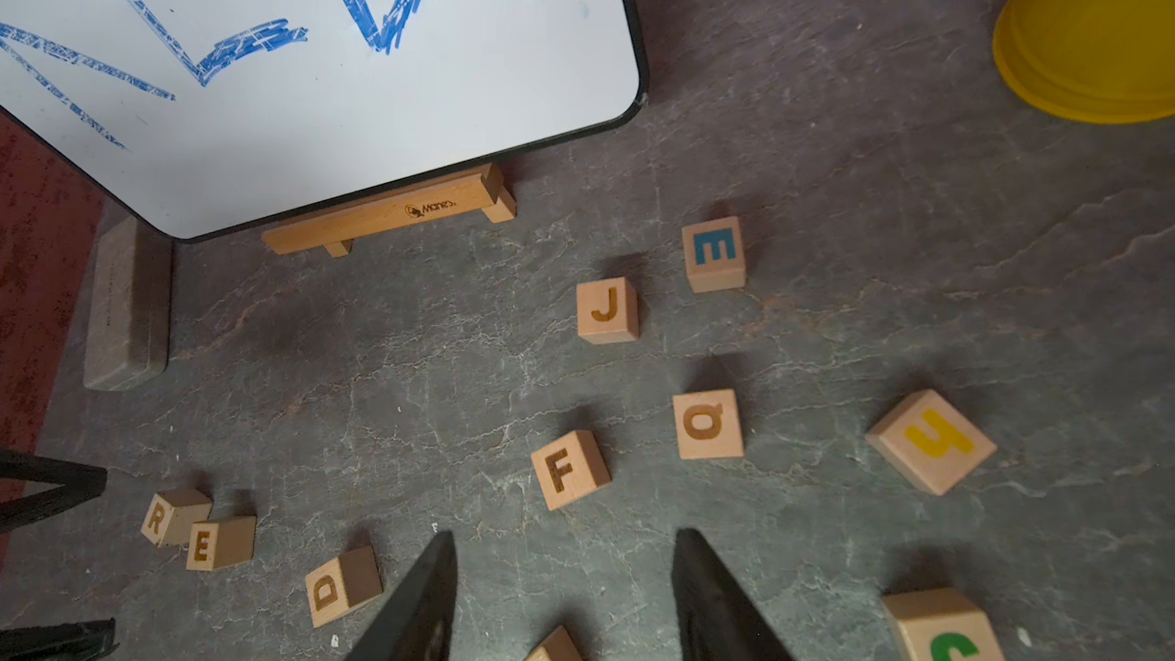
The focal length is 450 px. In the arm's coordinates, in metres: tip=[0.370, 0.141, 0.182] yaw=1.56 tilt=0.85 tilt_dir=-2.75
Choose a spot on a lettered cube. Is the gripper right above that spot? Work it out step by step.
Lettered cube: at (944, 635)
Going straight down, the gripper lands at: (689, 497)
Error right in the image ~ 0.095 m
Error up in the image ~ -0.040 m
Image right, in the arm's axes = (cos(yaw), sin(yaw)) = (cos(1.56), sin(1.56)) = (0.011, 1.000)
Image up, in the arm's axes = (-sin(yaw), cos(yaw)) = (-1.000, 0.011)
Move = error right * image right + error up * image up = 0.095 * (0.011, 1.000) + (-0.040) * (-1.000, 0.011) = (0.041, 0.095) m
New position = tip + move = (0.370, 0.141) + (0.041, 0.095) = (0.411, 0.236) m
Length of the move = sqrt(0.041**2 + 0.095**2) = 0.103 m
Lined up (within 0.02 m)? 0.103 >= 0.02, so no
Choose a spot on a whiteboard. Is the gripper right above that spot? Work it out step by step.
Whiteboard: at (252, 64)
Going straight down, the gripper lands at: (689, 497)
Error right in the image ~ -0.202 m
Error up in the image ~ 0.215 m
Image right, in the arm's axes = (cos(yaw), sin(yaw)) = (cos(1.56), sin(1.56)) = (0.011, 1.000)
Image up, in the arm's axes = (-sin(yaw), cos(yaw)) = (-1.000, 0.011)
Move = error right * image right + error up * image up = -0.202 * (0.011, 1.000) + 0.215 * (-1.000, 0.011) = (-0.217, -0.200) m
New position = tip + move = (0.370, 0.141) + (-0.217, -0.200) = (0.153, -0.059) m
Length of the move = sqrt((-0.217)**2 + (-0.200)**2) = 0.295 m
Lined up (within 0.02 m)? 0.295 >= 0.02, so no
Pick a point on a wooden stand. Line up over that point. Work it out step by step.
Wooden stand: at (471, 189)
Going straight down, the gripper lands at: (689, 497)
Error right in the image ~ -0.107 m
Error up in the image ~ 0.162 m
Image right, in the arm's axes = (cos(yaw), sin(yaw)) = (cos(1.56), sin(1.56)) = (0.011, 1.000)
Image up, in the arm's axes = (-sin(yaw), cos(yaw)) = (-1.000, 0.011)
Move = error right * image right + error up * image up = -0.107 * (0.011, 1.000) + 0.162 * (-1.000, 0.011) = (-0.163, -0.105) m
New position = tip + move = (0.370, 0.141) + (-0.163, -0.105) = (0.207, 0.036) m
Length of the move = sqrt((-0.163)**2 + (-0.105)**2) = 0.194 m
Lined up before moving (within 0.02 m)? 0.194 >= 0.02, so no
